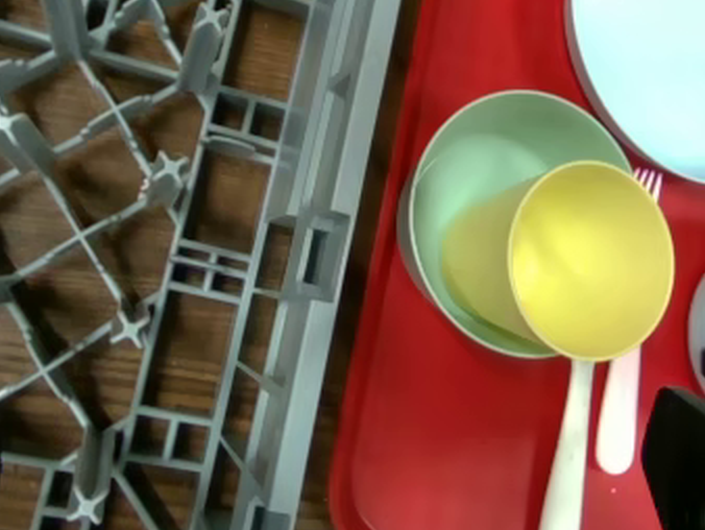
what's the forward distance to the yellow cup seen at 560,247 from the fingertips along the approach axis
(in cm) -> ~20.3 centimetres.
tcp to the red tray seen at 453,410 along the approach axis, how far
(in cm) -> ~17.9 centimetres.
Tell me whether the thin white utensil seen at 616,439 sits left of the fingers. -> No.
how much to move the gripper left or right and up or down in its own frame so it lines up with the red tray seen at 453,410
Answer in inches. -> Right by 2.6 inches and down by 6.8 inches.
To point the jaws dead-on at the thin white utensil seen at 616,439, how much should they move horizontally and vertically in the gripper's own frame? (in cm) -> Right by 15.1 centimetres and down by 19.8 centimetres.
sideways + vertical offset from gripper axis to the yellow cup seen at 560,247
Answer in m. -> Right by 0.113 metres and down by 0.095 metres.
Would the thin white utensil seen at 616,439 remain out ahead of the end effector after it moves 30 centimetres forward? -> No.
